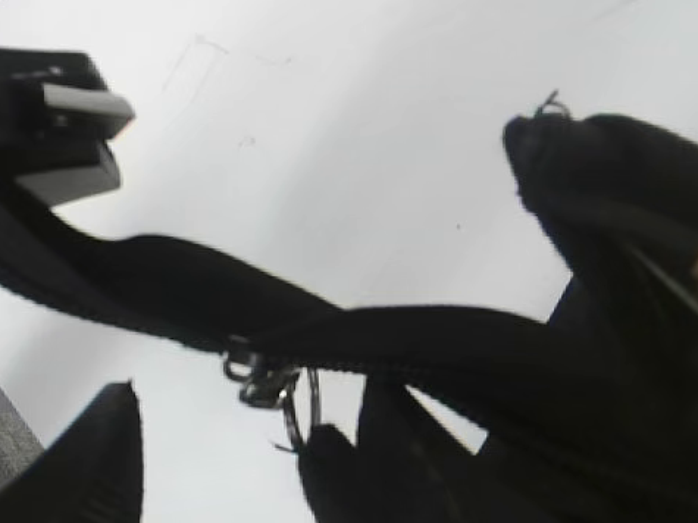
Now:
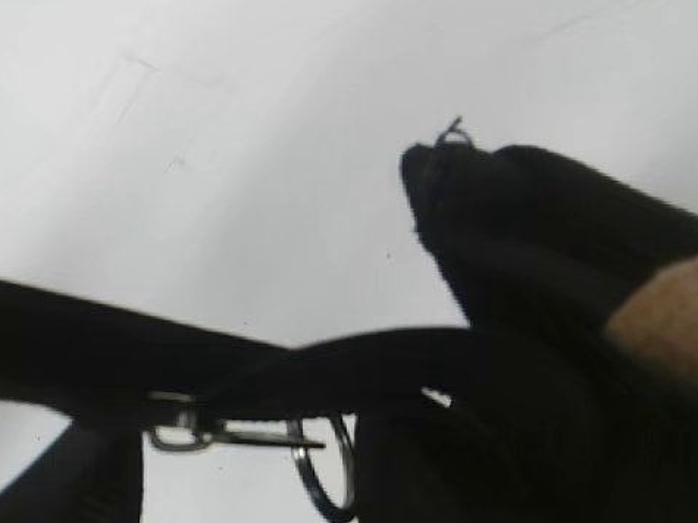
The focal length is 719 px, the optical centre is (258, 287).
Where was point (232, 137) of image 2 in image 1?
[301, 115]
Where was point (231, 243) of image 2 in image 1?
[300, 217]
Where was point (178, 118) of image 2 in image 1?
[248, 98]
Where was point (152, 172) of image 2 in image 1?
[222, 151]
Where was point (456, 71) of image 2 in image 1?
[525, 46]
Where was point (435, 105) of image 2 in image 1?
[504, 79]
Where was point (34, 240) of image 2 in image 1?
[110, 217]
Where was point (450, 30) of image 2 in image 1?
[519, 5]
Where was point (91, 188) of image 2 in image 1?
[164, 167]
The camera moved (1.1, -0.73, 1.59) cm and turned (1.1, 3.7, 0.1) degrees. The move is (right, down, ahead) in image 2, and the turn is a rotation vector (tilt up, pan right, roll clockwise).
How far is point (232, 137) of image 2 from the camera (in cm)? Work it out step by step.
In image 1: (301, 115)
Lens distortion: small
Without the rotation = (301, 115) rotated by (-1.1, -3.7, -0.1) degrees = (254, 130)
Parallax in x = 254 − 232 = 22 px
Pixels from centre = 254 − 258 = -4 px
Depth = (focal length × move right − pixels from centre × move ahead) / parallax = (719 × 1.1 − (-4) × 1.59) / 22 = (790.9 − (-6.36)) / 22 = 797.26 / 22 = 36.2 cm
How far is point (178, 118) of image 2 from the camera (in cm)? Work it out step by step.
In image 1: (248, 98)
Lens distortion: small
Without the rotation = (248, 98) rotated by (-1.1, -3.7, -0.1) degrees = (201, 112)
Parallax in x = 201 − 178 = 23 px
Pixels from centre = 201 − 258 = -57 px
Depth = (focal length × move right − pixels from centre × move ahead) / parallax = (719 × 1.1 − (-57) × 1.59) / 23 = (790.9 − (-90.63)) / 23 = 881.53 / 23 = 38.3 cm
